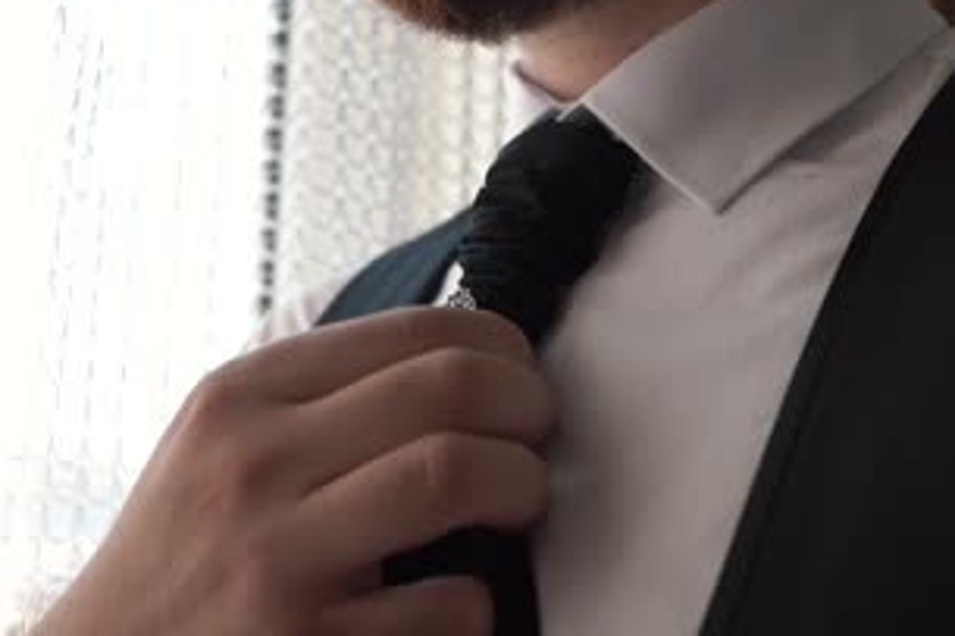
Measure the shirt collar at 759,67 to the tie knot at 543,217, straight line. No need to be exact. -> 71 mm.
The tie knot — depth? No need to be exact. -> 529 mm.
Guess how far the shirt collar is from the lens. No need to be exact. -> 541 mm.
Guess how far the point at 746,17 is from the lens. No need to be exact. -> 543 mm.
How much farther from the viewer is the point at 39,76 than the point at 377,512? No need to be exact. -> 194 mm.
